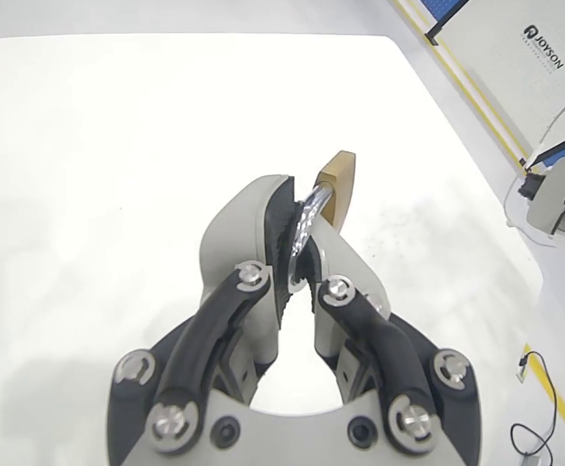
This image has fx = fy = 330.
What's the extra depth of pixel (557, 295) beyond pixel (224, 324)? 1.98 m
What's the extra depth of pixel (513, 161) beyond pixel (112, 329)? 2.28 m
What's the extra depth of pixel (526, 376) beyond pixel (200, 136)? 1.27 m
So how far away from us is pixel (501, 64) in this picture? 2.39 m
